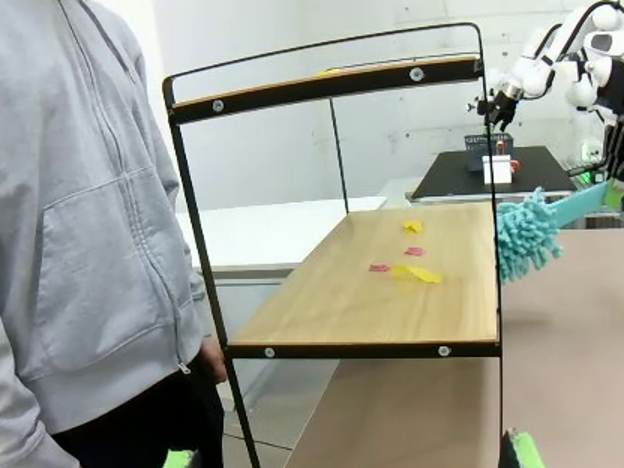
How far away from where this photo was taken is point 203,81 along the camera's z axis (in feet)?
1.214

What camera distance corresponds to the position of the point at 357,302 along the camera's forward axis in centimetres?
43.1

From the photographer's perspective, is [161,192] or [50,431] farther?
[161,192]

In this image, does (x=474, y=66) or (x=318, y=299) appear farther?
(x=318, y=299)

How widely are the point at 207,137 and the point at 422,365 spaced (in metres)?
1.758

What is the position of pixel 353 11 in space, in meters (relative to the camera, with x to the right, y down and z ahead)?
(0.254, -1.392, 3.197)

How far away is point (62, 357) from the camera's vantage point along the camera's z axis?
56.3cm

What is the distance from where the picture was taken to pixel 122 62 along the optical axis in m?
0.702

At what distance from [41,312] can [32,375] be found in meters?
0.073

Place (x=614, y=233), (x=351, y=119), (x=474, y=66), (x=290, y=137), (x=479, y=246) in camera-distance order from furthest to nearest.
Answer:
1. (x=351, y=119)
2. (x=290, y=137)
3. (x=614, y=233)
4. (x=479, y=246)
5. (x=474, y=66)

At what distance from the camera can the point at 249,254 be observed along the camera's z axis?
1.227 meters

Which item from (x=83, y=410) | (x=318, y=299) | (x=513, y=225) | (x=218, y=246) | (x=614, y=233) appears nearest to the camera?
(x=318, y=299)

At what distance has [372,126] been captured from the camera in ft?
11.572

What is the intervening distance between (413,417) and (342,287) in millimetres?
172

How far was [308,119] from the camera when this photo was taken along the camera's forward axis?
3.315m

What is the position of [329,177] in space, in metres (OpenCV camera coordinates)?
(0.114, -0.374, 3.589)

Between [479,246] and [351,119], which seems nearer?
[479,246]

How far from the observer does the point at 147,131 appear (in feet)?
2.369

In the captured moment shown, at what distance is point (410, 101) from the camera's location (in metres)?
3.414

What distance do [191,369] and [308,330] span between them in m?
0.424

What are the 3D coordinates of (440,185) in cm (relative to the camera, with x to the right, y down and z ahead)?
(49.0, -19.2, 204.7)

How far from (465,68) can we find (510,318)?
500mm

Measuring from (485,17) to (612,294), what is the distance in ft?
9.123
